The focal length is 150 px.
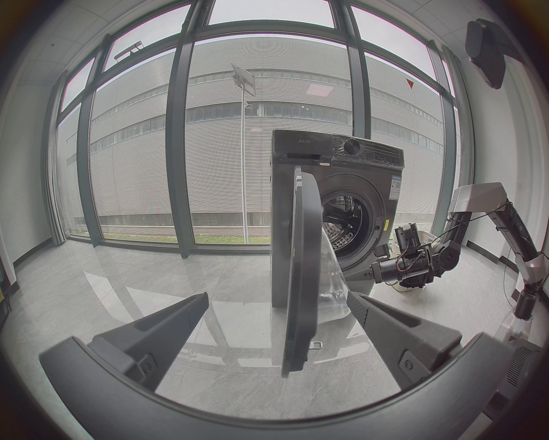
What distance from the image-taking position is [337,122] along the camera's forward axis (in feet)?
3.305

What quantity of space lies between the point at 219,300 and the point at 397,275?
84.1 centimetres

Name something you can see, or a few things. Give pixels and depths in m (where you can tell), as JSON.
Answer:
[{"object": "open door", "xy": [300, 269]}, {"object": "machine", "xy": [354, 190], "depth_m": 0.530}]

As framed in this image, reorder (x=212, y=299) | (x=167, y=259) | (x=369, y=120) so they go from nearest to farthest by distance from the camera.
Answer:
(x=212, y=299) → (x=369, y=120) → (x=167, y=259)

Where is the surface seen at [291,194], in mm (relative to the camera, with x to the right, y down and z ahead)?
(61, -91, 524)

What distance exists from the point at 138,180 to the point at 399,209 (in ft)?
8.600

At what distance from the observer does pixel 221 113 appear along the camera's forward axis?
956 millimetres

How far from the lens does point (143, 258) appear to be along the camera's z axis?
3.493 feet

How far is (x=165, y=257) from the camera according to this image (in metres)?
1.133

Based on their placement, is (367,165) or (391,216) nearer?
(367,165)

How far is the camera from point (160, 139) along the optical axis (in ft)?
3.203

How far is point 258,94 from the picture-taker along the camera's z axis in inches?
36.24

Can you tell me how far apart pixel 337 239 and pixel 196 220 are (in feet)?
3.690

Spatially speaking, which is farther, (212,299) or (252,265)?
(252,265)

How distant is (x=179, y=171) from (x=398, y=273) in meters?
1.353

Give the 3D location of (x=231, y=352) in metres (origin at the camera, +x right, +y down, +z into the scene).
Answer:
(-0.177, 0.552, 0.477)

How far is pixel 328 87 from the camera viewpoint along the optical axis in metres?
0.909

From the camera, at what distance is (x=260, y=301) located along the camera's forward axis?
76.1cm
